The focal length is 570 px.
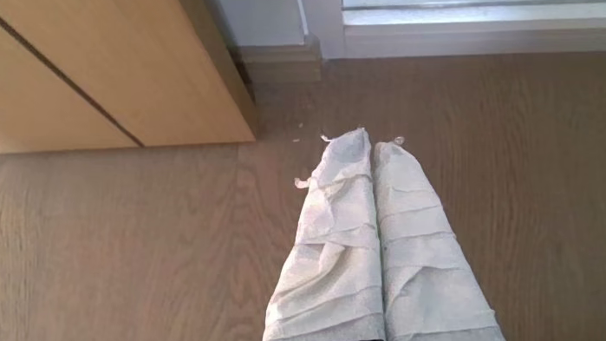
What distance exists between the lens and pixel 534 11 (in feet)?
2.394

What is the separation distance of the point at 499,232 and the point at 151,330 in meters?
0.466

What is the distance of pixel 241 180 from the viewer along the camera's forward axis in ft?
2.543

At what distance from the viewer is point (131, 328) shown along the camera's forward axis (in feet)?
2.400

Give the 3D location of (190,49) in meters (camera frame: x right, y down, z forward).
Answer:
(-0.106, -0.113, 0.535)

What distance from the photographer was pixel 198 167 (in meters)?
0.787

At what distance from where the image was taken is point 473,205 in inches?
28.83

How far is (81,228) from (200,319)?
0.213m

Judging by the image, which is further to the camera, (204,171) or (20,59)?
(204,171)

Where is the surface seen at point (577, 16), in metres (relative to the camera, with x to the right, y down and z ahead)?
(0.355, -0.198, 0.722)

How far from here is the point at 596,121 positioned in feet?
2.461

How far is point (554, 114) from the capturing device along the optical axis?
758 mm

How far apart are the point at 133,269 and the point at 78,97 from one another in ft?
0.814

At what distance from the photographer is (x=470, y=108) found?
0.773 meters

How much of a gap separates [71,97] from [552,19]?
0.598 metres

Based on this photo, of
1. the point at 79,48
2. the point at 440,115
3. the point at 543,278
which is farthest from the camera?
the point at 440,115

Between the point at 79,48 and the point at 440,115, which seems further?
the point at 440,115

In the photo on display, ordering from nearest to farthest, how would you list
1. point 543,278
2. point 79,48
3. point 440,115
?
point 79,48, point 543,278, point 440,115

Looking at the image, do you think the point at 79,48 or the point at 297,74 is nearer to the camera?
the point at 79,48

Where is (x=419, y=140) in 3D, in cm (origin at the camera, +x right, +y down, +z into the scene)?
(15.9, -4.0, 76.5)

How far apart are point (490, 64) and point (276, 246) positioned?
39.2 cm

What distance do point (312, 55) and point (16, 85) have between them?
36.1cm

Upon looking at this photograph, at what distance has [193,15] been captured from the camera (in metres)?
0.502
